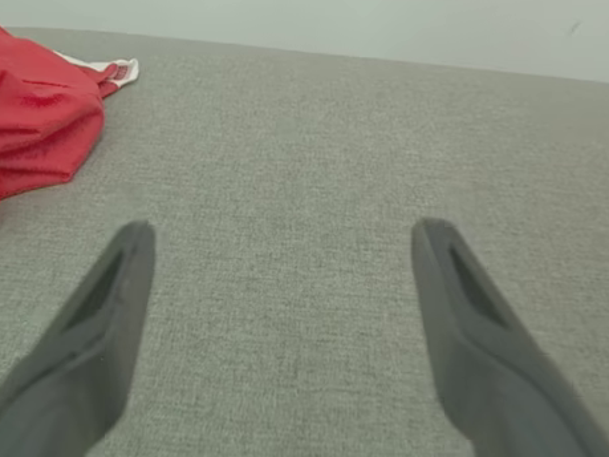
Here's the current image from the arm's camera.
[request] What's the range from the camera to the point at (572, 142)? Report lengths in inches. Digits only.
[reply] 14.7
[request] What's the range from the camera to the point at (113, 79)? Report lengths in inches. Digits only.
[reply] 15.3
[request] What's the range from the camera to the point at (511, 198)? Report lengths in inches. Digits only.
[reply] 12.3
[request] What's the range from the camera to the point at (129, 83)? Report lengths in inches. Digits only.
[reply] 15.3
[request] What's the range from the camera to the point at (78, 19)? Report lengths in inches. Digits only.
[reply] 24.9
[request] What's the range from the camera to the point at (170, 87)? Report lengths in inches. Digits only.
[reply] 15.4
